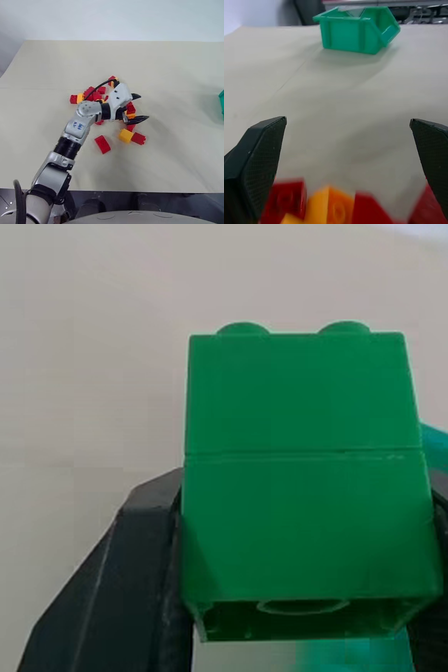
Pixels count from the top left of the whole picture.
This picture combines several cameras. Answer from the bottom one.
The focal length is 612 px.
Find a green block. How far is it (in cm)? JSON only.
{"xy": [302, 487], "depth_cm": 7.7}
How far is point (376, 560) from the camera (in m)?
0.07
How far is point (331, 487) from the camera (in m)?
0.08
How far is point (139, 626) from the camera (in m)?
0.06
